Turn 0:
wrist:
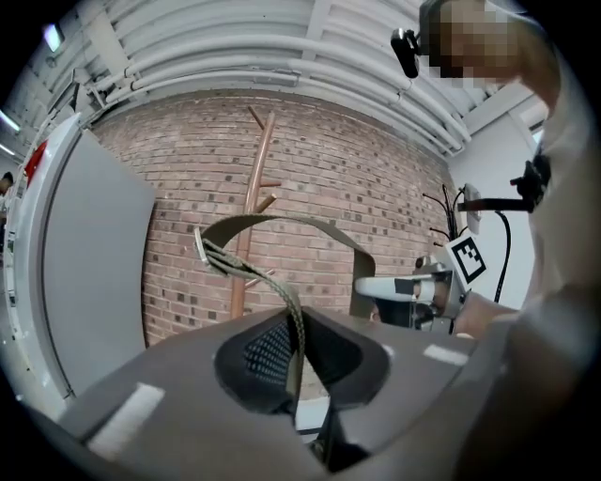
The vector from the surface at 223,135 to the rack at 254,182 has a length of 69 cm.
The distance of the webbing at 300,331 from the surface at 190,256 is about 73 cm.
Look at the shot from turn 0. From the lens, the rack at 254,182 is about 36 cm away.
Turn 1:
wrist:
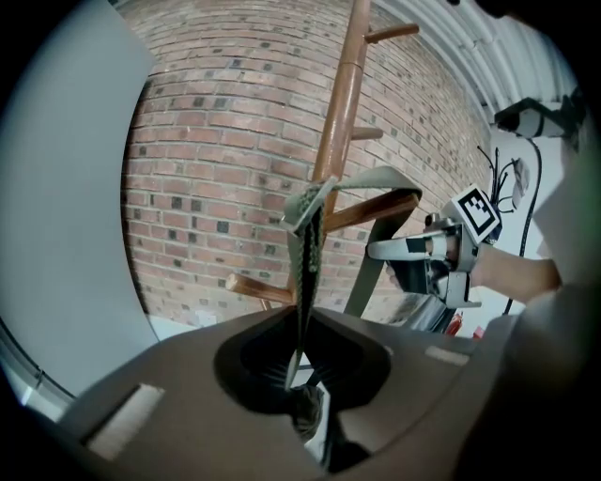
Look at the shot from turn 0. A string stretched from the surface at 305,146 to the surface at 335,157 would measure 20 cm.
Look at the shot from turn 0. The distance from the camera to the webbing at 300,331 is 10 cm.
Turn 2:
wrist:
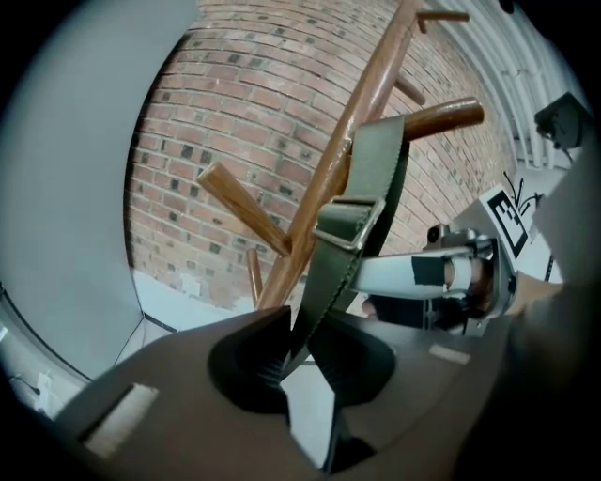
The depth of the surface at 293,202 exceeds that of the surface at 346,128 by 35 cm.
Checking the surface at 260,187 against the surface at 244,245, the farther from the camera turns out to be the surface at 244,245.
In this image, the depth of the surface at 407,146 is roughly 9 cm.
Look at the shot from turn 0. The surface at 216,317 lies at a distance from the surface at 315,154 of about 105 cm.
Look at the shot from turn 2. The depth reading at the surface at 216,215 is 44 cm.
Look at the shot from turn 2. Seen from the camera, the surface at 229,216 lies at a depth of 44 cm.
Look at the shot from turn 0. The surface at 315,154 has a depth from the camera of 79 cm.
